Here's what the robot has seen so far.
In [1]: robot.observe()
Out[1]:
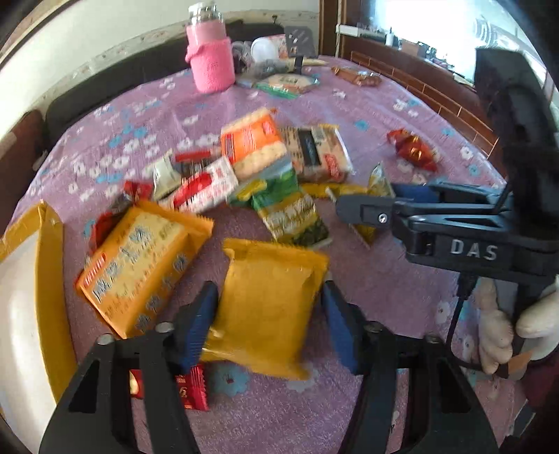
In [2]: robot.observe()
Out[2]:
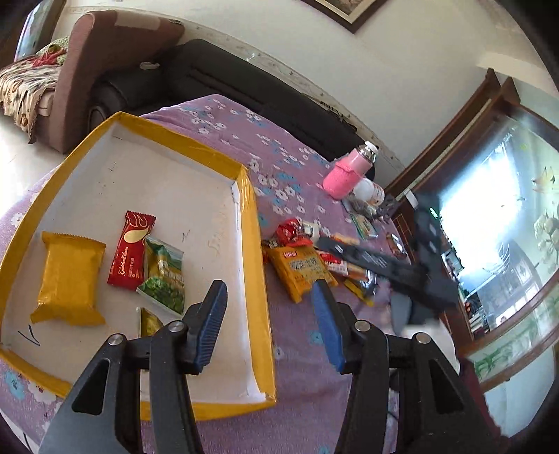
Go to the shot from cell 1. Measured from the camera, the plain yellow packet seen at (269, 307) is 96 mm away.
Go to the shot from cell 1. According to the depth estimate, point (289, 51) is 310 mm from the camera.
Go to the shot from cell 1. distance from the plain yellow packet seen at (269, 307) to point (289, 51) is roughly 436 mm
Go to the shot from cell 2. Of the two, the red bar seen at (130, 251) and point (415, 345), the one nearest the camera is point (415, 345).
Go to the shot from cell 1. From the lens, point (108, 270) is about 112 mm away.
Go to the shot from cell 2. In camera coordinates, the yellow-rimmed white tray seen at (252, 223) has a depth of 260 mm.
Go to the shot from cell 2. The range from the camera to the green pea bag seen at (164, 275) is 156 mm.
